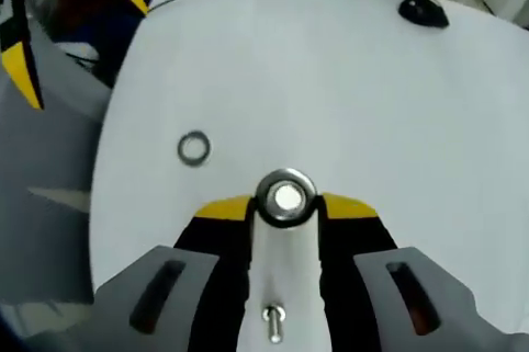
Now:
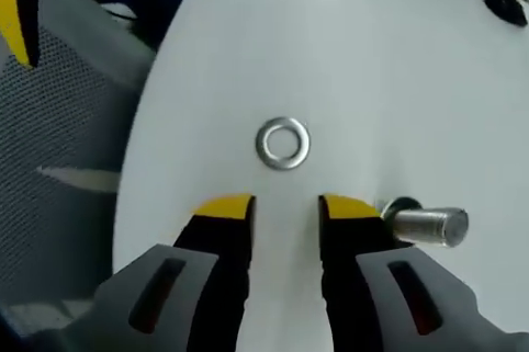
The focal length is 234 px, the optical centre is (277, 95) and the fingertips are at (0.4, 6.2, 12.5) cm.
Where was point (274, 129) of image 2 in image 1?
[190, 139]
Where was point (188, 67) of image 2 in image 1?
[134, 101]
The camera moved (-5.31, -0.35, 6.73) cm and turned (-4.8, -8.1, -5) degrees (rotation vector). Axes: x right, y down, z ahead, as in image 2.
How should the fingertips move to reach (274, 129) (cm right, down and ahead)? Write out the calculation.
Same point in image 1: (190, 139)
Lens distortion: too large to triangulate
Depth by eye ≈ 16.0 cm
Right of the camera = (x - centre x) × depth / focal length = (274 - 277) × 16.0 / 234 = -0.2 cm
Down from the camera = (y - centre y) × depth / focal length = (129 - 95) × 16.0 / 234 = 2.3 cm
Offset = (right, down, depth) - fingertips = (-0.2, 2.3, 16.0) - (0.4, 6.2, 12.5) = (-0.6, -3.9, 3.5) cm
If I closed now, would that point be between the fingertips? no
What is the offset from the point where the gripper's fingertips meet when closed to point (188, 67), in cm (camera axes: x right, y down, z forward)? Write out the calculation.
Same point in image 1: (134, 101)
Lens distortion: too large to triangulate
Depth by eye ≈ 18.8 cm
Right of the camera ≈ -7.6 cm
Down from the camera ≈ -2.4 cm
Offset = (right, down, depth) - fingertips = (-7.6, -2.4, 18.8) - (0.4, 6.2, 12.5) = (-8.0, -8.6, 6.3) cm
If I closed now, would that point be between the fingertips? no
